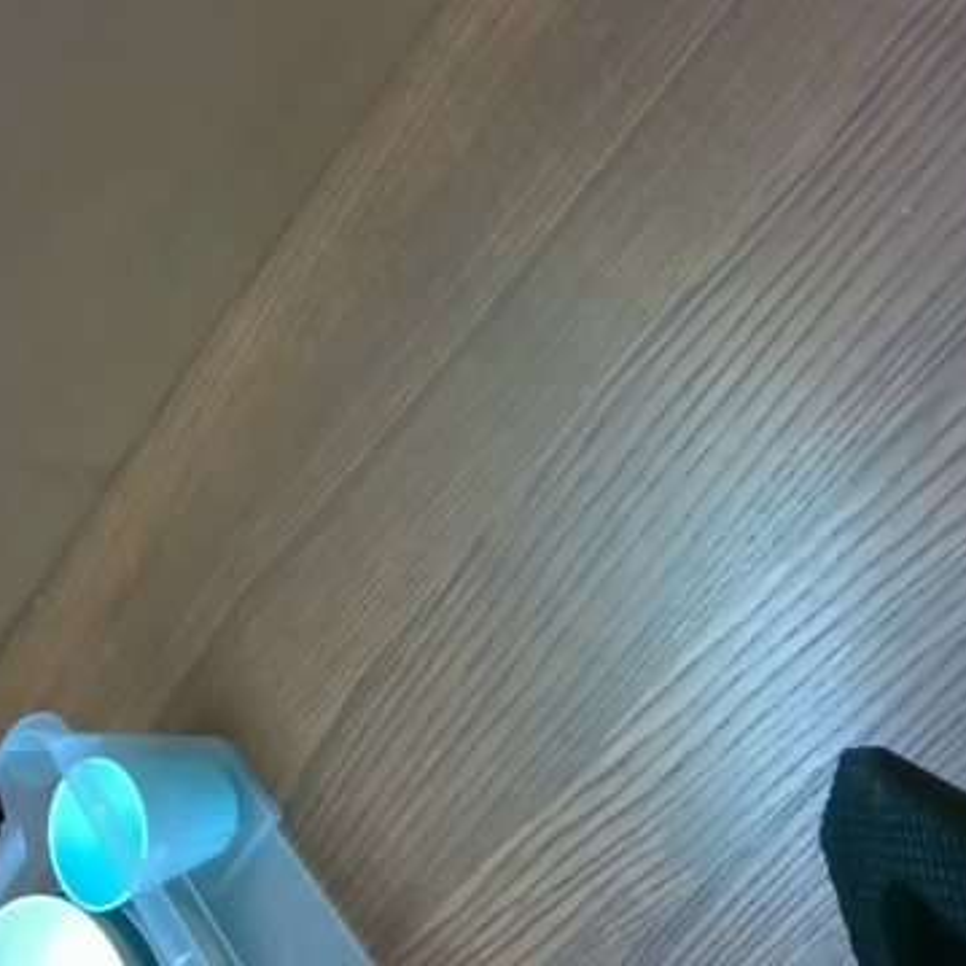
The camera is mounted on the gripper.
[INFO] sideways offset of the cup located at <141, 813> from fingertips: left by 13.2 cm
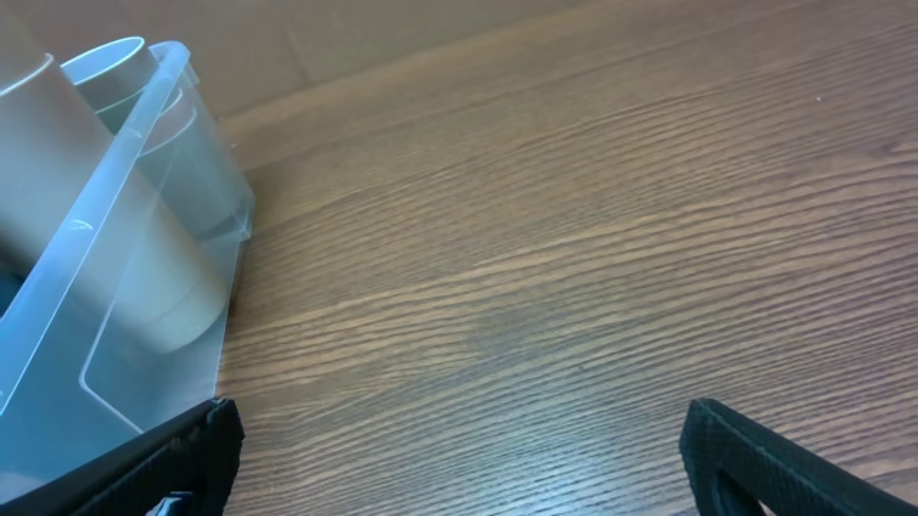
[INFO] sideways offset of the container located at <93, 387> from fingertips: left by 15.1 cm
